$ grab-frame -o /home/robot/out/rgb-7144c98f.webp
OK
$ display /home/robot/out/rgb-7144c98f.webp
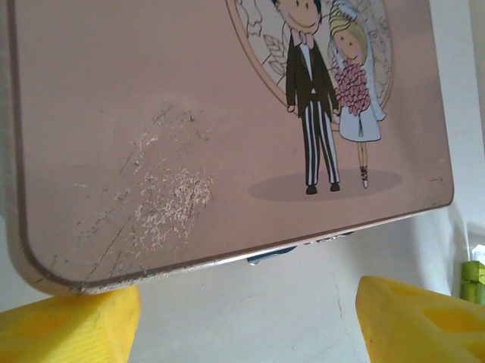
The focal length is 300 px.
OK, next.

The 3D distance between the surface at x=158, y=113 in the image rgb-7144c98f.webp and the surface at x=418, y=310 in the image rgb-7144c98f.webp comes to 82 millimetres.
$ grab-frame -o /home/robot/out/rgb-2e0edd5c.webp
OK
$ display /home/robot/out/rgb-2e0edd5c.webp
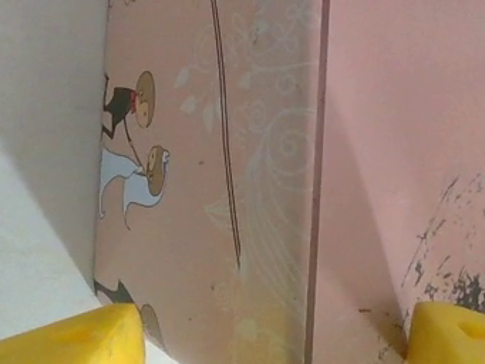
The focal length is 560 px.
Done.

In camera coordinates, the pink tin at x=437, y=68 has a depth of 94 millimetres.
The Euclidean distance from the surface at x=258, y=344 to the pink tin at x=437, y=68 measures 54 millimetres.
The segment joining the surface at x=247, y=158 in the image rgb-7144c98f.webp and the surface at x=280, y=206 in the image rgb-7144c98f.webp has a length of 22 millimetres.
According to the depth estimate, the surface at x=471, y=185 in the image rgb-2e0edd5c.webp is 103 millimetres from the camera.
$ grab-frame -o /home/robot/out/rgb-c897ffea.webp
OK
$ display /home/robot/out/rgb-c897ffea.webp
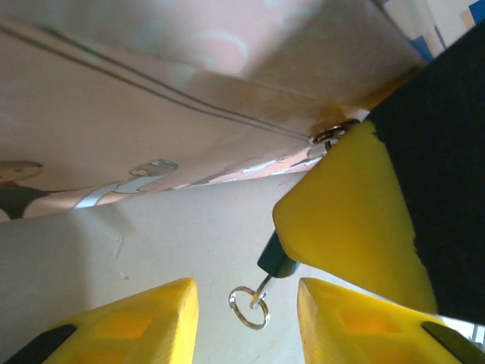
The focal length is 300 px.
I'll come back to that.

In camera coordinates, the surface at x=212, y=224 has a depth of 127 millimetres.
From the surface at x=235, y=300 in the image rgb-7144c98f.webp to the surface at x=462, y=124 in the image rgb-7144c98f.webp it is 497 millimetres.
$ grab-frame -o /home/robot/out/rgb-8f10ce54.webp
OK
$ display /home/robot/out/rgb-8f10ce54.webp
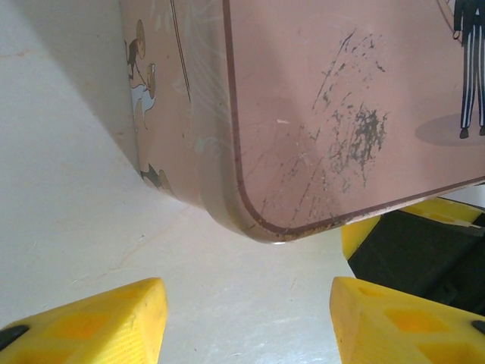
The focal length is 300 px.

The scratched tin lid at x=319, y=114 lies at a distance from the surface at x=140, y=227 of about 96 millimetres.
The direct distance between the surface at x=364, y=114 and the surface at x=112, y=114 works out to 98 millimetres.
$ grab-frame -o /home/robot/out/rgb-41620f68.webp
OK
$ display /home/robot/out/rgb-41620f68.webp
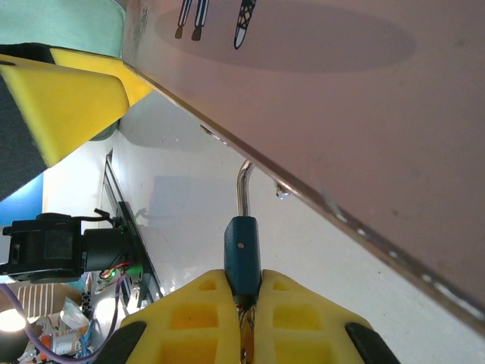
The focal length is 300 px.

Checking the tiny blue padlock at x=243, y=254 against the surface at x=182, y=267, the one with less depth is the tiny blue padlock at x=243, y=254.
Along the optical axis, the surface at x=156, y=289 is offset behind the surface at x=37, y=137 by 263 millimetres.
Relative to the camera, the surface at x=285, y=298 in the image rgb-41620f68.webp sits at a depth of 74 millimetres.
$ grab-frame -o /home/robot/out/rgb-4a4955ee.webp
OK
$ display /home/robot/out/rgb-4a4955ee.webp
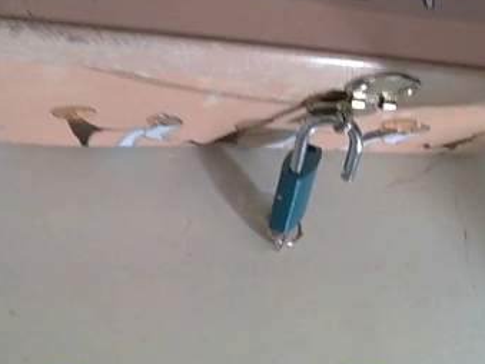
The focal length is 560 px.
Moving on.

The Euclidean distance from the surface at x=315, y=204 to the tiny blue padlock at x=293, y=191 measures 40 millimetres.
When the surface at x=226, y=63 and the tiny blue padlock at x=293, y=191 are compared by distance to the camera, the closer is the surface at x=226, y=63.
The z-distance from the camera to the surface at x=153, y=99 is 160 millimetres.
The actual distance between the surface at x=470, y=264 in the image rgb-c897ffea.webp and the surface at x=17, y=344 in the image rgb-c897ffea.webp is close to 97 millimetres.
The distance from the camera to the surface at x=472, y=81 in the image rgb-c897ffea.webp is 44 millimetres.
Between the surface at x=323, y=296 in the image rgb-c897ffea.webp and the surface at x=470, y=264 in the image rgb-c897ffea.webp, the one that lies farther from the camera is the surface at x=323, y=296 in the image rgb-c897ffea.webp.
